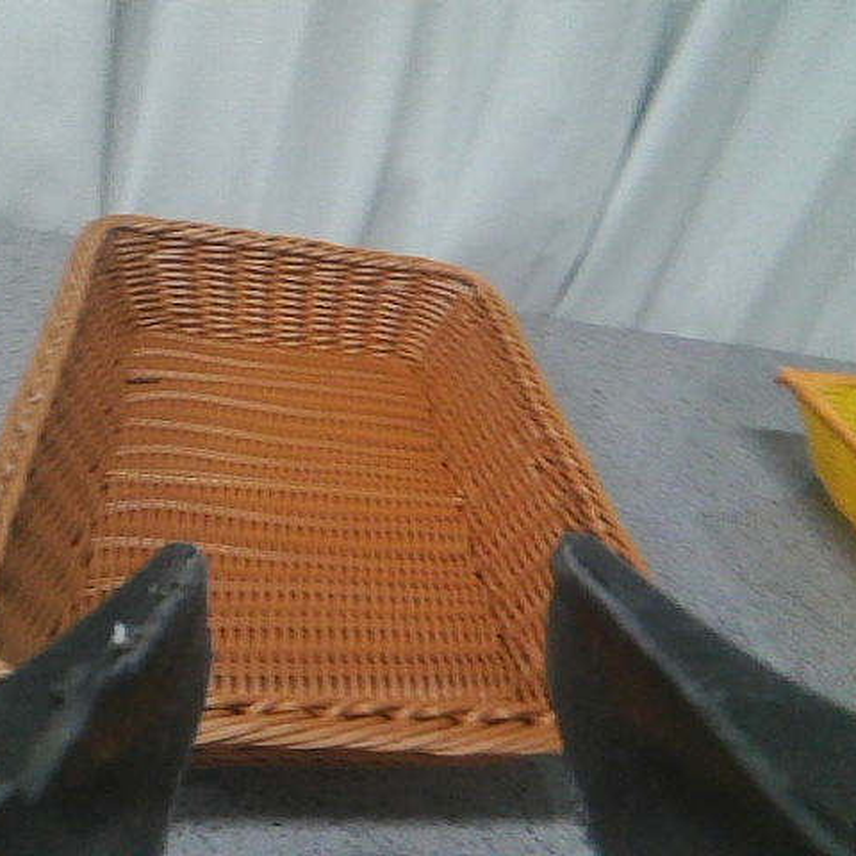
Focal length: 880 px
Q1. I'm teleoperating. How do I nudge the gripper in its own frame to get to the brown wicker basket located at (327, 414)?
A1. Left by 2.3 centimeters; down by 10.7 centimeters; forward by 34.7 centimeters.

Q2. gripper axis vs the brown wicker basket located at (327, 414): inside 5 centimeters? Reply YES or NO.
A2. NO.

